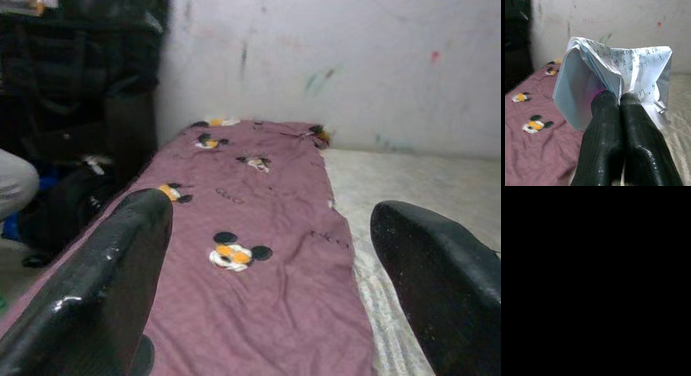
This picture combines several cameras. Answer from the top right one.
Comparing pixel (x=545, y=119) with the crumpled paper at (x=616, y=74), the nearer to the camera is the crumpled paper at (x=616, y=74).
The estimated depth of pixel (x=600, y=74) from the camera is 9.7 centimeters.
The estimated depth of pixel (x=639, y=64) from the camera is 13.1 centimeters.
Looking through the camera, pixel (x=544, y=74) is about 123.7 centimeters away.
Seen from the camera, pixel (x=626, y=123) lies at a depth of 6.7 centimeters.
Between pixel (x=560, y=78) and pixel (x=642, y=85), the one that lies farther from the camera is pixel (x=642, y=85).
